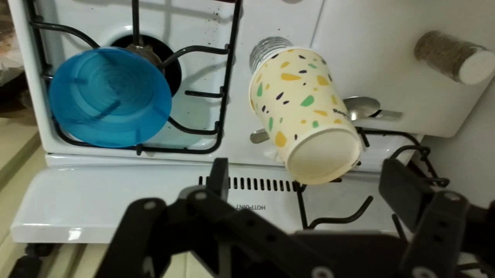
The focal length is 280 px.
(1) Measure longest side of the cup located at (298, 106). Report lengths in m. Answer in a sentence.
Solution: In the real world, the longest dimension of the cup located at (298, 106) is about 0.133 m.
(2) How much jaw opening does the cup located at (298, 106) require? Report lengths in m. Tell me briefly.
Solution: Width-wise, the cup located at (298, 106) comes in at 0.066 m.
(3) quick check: the cup located at (298, 106) or the spoon located at (363, 105) closer to cam? Answer in a sentence.
Solution: Of the cup located at (298, 106) and the spoon located at (363, 105), nearest the camera position is the cup.
